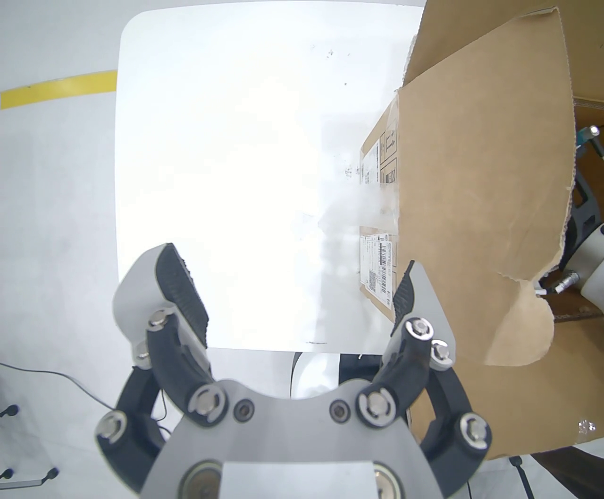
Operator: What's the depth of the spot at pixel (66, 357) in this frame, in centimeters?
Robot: 104.9 cm
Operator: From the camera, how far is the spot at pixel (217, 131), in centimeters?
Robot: 37.4 cm
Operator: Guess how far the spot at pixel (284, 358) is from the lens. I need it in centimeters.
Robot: 100.8 cm
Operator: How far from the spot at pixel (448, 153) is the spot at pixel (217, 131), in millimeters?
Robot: 348 mm
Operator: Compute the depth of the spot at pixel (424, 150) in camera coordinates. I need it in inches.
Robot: 7.3 in
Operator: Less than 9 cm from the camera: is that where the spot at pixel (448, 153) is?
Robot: no
